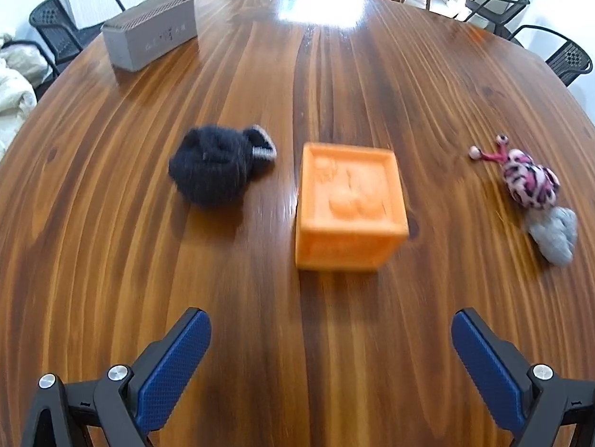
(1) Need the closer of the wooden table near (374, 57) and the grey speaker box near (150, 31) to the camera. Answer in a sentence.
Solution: From the camera's viewpoint, the closer of the wooden table near (374, 57) and the grey speaker box near (150, 31) is the grey speaker box.
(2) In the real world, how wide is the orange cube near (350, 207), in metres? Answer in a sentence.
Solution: Measured across, the orange cube near (350, 207) comes to 0.055m.
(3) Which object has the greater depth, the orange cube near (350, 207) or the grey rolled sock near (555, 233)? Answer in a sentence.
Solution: Of the orange cube near (350, 207) and the grey rolled sock near (555, 233), the camera is farther from the grey rolled sock.
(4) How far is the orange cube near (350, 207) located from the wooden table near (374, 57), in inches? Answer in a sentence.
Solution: The direct distance between the orange cube near (350, 207) and the wooden table near (374, 57) works out to 10.5in.
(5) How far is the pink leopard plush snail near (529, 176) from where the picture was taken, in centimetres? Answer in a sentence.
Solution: The pink leopard plush snail near (529, 176) lies at roughly 20.9cm from the camera.
